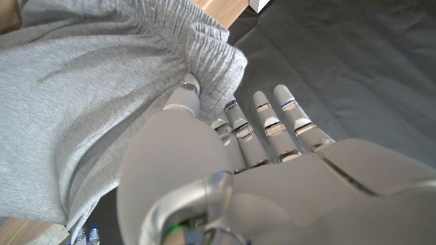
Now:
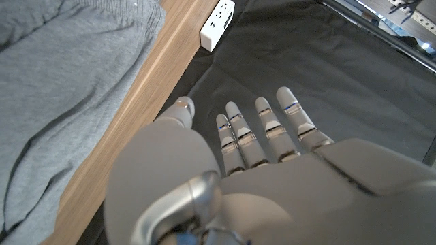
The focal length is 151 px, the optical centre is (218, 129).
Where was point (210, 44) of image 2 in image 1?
[257, 4]
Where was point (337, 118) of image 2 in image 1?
[379, 111]
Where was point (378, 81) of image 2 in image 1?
out of view
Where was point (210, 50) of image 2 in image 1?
[257, 11]
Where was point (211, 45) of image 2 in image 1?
[258, 6]
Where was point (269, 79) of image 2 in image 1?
[311, 53]
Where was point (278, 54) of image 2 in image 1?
[331, 26]
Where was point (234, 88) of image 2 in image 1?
[271, 55]
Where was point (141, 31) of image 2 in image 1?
out of view
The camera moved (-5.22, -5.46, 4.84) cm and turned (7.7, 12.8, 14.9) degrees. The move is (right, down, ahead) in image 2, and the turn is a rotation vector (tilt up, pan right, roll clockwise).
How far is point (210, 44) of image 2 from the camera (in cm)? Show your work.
Same point in image 1: (257, 4)
Lens distortion: small, but non-square pixels can throw off triangulation
Depth ≈ 50.8 cm
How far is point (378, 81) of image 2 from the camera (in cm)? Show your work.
Same point in image 1: out of view, so can't triangulate
Depth ≈ 52.5 cm
